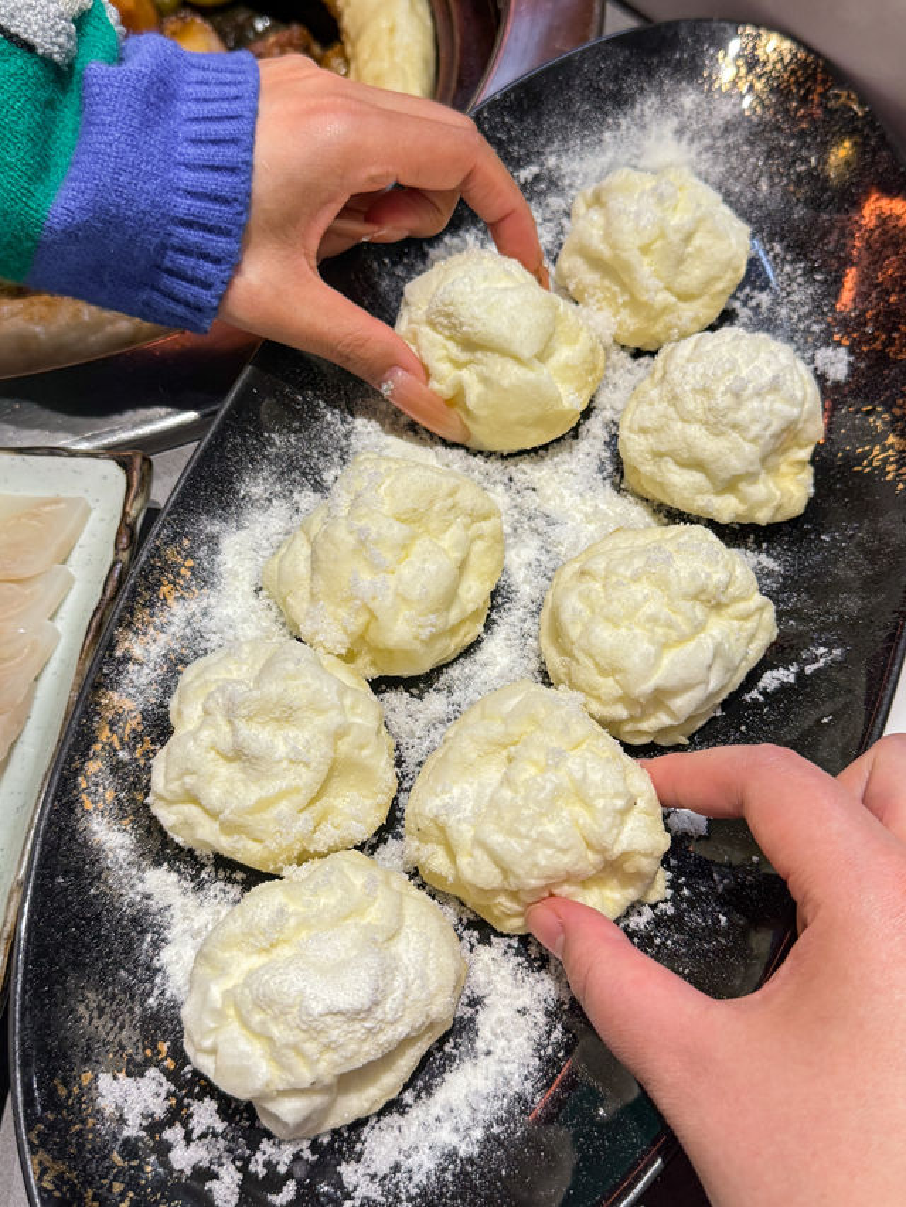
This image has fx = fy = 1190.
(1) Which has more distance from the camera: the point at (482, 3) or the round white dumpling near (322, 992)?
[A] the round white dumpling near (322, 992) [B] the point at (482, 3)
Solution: B
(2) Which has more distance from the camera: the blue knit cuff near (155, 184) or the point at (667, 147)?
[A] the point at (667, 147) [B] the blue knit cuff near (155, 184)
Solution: A
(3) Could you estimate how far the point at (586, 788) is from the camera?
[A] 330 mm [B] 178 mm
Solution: A
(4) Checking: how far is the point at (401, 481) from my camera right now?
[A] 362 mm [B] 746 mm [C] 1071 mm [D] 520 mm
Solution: A
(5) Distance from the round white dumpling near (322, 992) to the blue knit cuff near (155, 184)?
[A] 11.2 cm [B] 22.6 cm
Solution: B
